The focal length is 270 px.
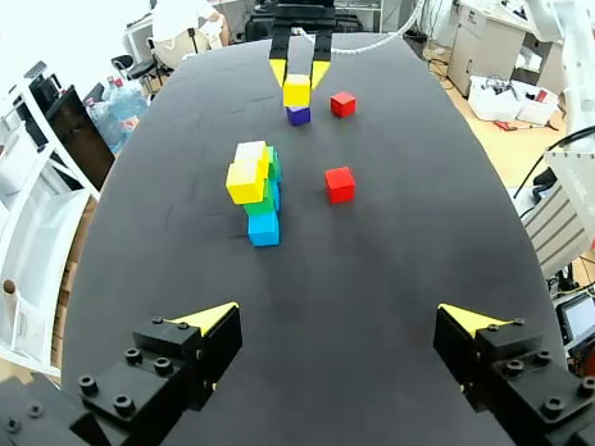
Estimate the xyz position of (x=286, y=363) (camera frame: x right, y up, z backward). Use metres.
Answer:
(-0.015, -0.141, -0.247)

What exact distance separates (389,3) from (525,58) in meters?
1.52

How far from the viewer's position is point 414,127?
402 millimetres

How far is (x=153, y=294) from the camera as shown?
303mm

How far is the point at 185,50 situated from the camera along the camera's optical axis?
1577mm

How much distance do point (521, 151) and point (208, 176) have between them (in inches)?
77.14

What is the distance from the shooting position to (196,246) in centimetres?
33.2

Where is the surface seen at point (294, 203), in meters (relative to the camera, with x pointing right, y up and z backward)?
(-0.004, 0.026, -0.348)

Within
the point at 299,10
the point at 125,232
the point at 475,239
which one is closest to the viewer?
the point at 299,10

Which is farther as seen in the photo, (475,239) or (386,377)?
(475,239)

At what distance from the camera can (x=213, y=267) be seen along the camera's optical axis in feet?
1.03

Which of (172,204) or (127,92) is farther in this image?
(127,92)

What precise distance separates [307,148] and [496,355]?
38.0 centimetres

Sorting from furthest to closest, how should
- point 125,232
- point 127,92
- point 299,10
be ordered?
1. point 127,92
2. point 125,232
3. point 299,10

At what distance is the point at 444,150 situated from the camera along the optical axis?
0.37m

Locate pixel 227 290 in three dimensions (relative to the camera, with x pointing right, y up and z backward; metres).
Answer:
(-0.081, -0.077, -0.297)

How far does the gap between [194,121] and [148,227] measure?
0.24m

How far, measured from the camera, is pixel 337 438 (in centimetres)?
19.8

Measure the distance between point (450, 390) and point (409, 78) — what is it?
576mm

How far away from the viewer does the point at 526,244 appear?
26.6 centimetres

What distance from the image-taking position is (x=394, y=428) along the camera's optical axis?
0.19 m

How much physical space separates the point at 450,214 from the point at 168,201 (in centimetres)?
40.0

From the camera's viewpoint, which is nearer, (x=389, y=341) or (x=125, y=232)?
(x=389, y=341)
